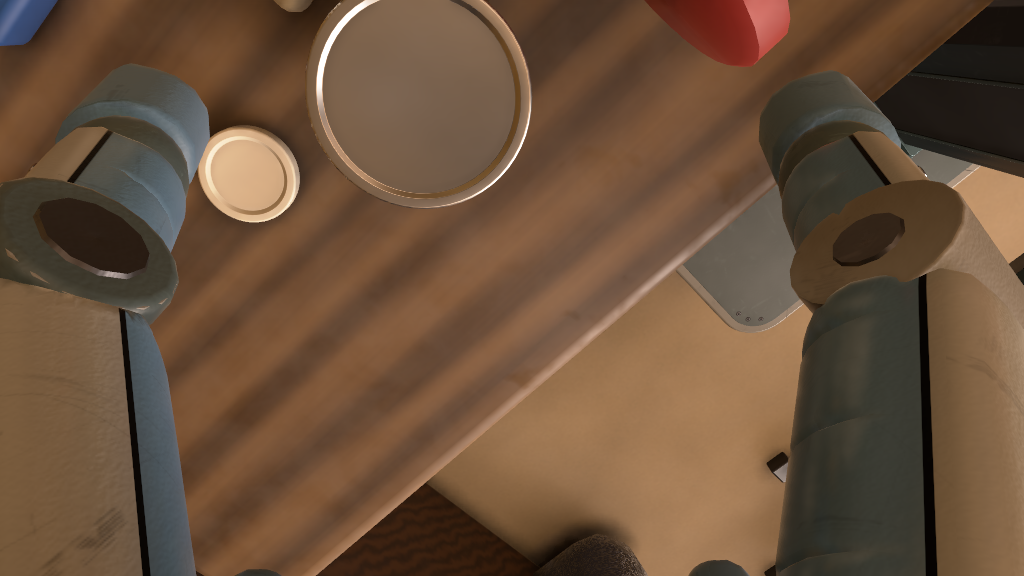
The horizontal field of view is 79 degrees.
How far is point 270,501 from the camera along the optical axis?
47.5cm

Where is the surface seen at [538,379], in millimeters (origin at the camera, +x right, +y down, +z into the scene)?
(19, 65, 443)

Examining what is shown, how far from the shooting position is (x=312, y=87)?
0.255 metres

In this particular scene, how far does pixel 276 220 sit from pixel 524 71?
20.8cm

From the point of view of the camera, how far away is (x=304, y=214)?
1.272 ft

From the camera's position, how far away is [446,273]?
40.7 cm

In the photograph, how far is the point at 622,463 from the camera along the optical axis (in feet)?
4.748

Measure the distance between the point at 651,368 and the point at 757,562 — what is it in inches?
26.14

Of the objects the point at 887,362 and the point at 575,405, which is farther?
the point at 575,405

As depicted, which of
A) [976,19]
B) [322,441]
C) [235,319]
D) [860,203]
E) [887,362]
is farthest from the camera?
[976,19]

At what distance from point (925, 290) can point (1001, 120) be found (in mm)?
773

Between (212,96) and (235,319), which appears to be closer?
(212,96)

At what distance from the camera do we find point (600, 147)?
1.243 ft

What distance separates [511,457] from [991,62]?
1129mm

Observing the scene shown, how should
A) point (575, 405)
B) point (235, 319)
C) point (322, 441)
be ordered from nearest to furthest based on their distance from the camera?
point (235, 319)
point (322, 441)
point (575, 405)

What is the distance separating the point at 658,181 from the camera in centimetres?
38.9

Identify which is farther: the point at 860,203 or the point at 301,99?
the point at 301,99

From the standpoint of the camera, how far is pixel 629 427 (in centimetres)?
140.8

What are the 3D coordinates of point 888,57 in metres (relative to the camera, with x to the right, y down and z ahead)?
(0.221, -0.136, 0.365)

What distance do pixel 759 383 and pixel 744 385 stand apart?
33 mm

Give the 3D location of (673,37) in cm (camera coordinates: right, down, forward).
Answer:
(9.3, -14.4, 35.6)

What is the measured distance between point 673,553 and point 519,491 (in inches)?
17.45

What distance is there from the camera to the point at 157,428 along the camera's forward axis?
6.2 centimetres
